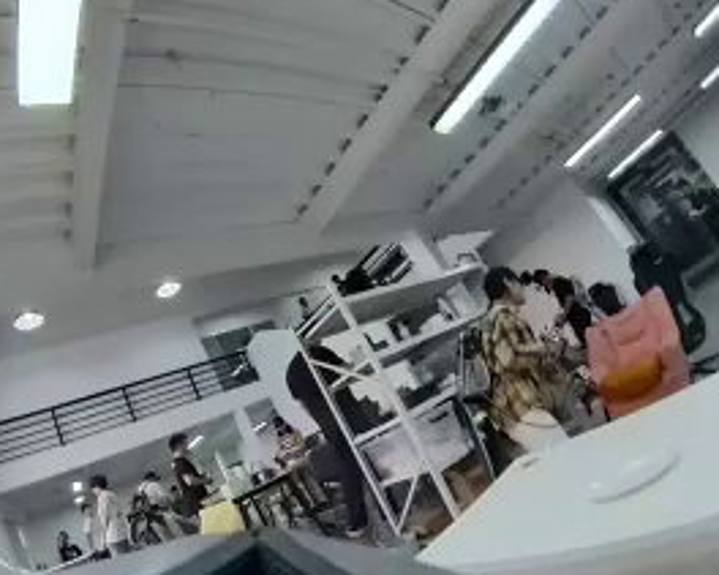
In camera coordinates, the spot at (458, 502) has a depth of 278.1 cm.
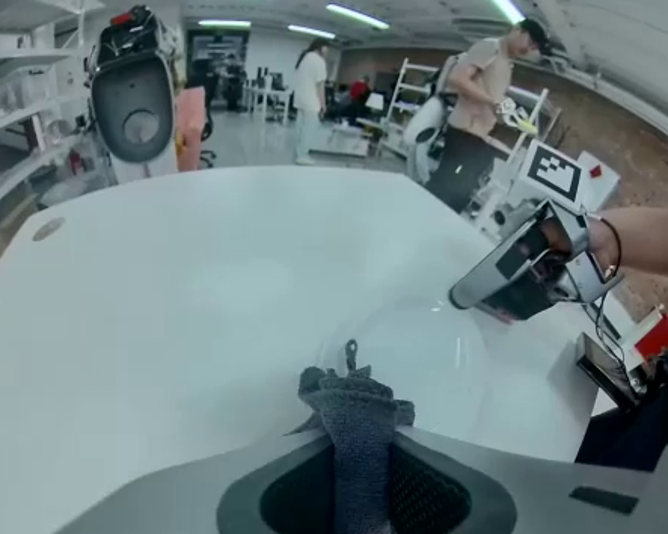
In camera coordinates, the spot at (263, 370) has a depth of 15.2 cm.
